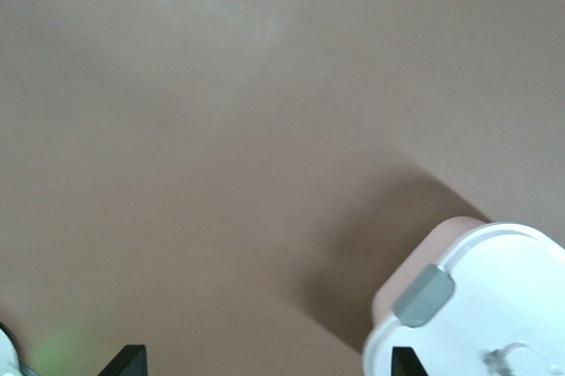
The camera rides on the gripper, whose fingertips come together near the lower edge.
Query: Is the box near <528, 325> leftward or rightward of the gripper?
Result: right
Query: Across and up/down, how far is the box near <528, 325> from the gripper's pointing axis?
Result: right by 246 millimetres; down by 75 millimetres
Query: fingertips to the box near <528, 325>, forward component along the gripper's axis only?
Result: 248 millimetres
